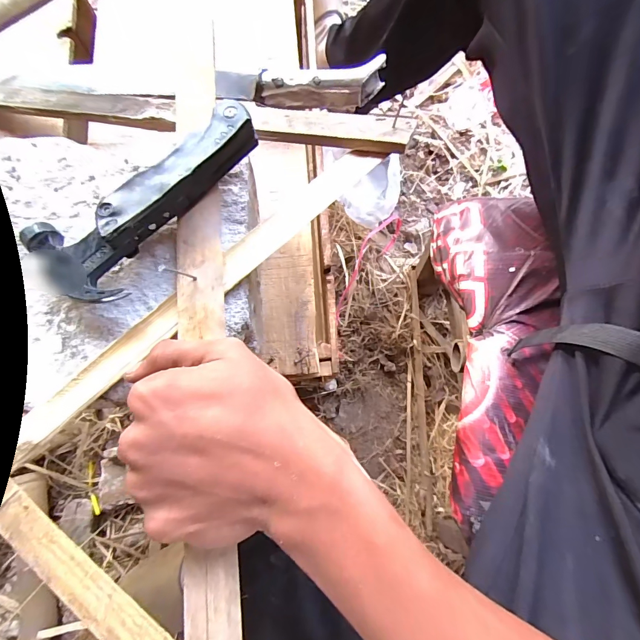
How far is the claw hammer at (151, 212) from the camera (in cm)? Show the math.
Opposite edges: (46, 278), (258, 142)
Physical span across the view ≈ 16.0 cm
Span in the image = √((258 - 46)² + (278 - 142)²) = 252 px
Focal length ≈ 360 px
Depth = focal length · physical span / span in the image = 360 · 16.0 / 252 = 22.9 cm
